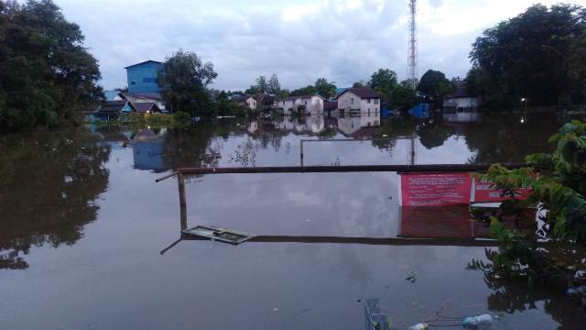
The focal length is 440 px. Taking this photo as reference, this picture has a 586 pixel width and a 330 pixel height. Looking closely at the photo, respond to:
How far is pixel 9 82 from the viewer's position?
34719 mm

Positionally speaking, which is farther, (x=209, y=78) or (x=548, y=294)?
(x=209, y=78)

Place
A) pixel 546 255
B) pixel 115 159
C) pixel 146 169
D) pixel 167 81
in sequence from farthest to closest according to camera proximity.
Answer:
pixel 167 81 > pixel 115 159 > pixel 146 169 > pixel 546 255

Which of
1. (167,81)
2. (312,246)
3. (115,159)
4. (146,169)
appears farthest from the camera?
(167,81)

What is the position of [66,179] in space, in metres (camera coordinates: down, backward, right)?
(0.47, -14.53, -7.48)

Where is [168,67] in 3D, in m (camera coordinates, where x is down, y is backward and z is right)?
(-13.88, -62.72, -17.66)

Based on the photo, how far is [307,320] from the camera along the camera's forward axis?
4746 mm

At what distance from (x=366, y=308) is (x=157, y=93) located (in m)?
78.1

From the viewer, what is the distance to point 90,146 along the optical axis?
86.5 ft

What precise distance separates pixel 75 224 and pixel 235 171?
11.6 feet

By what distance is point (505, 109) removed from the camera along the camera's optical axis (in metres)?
60.9

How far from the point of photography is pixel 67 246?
767 cm

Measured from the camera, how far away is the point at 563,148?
14.9 ft

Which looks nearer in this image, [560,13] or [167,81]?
[560,13]

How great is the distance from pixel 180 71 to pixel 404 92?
33260mm

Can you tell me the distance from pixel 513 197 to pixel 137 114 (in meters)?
55.8

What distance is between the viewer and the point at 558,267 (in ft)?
17.5

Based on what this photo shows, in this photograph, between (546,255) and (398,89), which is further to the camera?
(398,89)

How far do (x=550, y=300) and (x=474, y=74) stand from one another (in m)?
68.1

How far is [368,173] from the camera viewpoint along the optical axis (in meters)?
13.3

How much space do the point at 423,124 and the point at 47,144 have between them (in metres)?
29.8

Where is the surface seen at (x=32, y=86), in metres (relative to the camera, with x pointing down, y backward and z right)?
(-6.50, -36.59, -21.64)

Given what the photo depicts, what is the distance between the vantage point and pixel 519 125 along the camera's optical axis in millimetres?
31891
